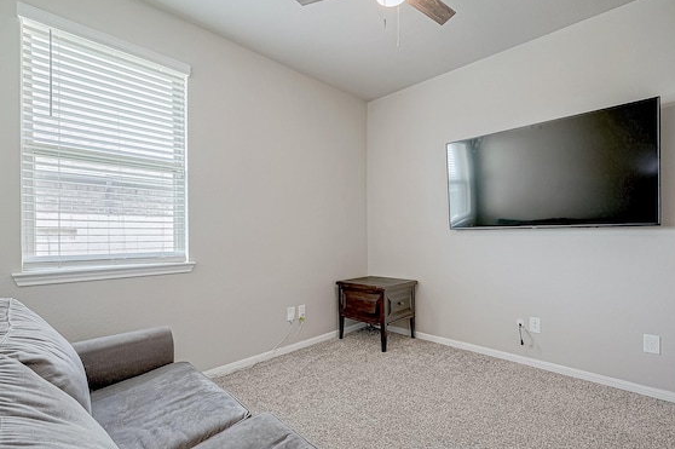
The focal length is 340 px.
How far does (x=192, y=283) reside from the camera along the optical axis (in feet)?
8.08

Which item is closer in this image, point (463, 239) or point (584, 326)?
point (584, 326)

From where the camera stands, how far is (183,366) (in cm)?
178

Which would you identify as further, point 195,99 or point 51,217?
point 195,99

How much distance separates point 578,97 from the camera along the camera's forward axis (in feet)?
8.31

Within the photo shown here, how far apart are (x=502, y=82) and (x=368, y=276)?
2.29 meters

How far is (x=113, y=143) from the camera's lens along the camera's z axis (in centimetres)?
216

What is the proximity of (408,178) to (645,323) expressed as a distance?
2184 millimetres

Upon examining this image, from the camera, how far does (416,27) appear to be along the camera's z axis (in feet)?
8.35

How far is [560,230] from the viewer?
2.60 meters

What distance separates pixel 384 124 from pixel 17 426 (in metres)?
3.69

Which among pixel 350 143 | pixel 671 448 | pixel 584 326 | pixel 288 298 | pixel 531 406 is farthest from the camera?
pixel 350 143

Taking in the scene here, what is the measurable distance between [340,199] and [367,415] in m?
2.15

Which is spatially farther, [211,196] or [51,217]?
[211,196]

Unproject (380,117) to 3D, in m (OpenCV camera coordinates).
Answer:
(0.48, -1.19, 3.82)

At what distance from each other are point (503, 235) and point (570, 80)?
4.16 ft

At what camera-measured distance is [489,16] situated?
8.00ft

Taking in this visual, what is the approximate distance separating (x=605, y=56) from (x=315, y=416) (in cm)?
314

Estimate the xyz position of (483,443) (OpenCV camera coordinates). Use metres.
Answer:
(0.76, 1.14, 1.73)

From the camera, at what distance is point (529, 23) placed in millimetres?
2526

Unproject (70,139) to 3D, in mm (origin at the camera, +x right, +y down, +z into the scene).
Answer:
(-1568, -497, 2005)

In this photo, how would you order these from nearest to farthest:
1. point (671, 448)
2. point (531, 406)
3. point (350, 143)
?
1. point (671, 448)
2. point (531, 406)
3. point (350, 143)

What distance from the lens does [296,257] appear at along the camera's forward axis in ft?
10.4
